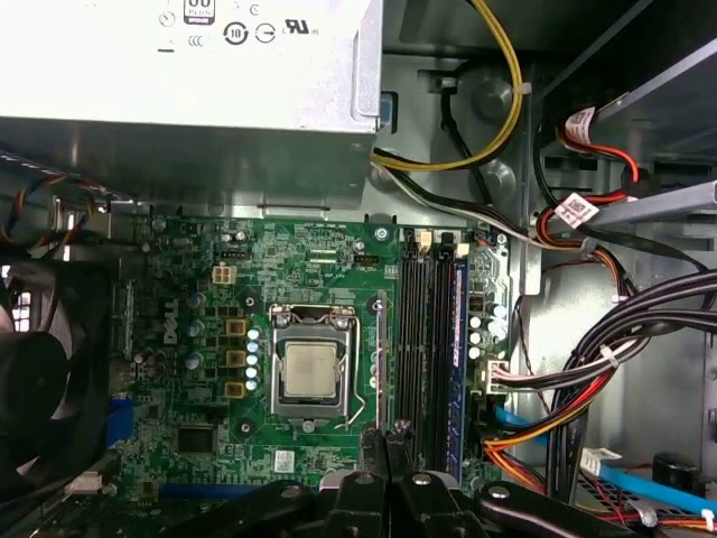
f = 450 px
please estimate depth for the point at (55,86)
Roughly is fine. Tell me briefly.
Close to 12 centimeters.
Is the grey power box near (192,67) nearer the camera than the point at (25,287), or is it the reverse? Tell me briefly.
The grey power box near (192,67).
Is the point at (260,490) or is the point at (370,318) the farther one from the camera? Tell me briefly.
My answer is the point at (370,318).
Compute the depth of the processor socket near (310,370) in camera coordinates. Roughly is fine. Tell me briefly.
About 26 centimeters from the camera.
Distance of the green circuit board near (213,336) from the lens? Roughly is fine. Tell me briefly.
The depth is 26 centimeters.
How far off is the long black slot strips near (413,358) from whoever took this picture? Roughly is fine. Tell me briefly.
Somewhere near 26 centimeters.
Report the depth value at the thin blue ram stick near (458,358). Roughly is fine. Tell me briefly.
About 24 centimeters.
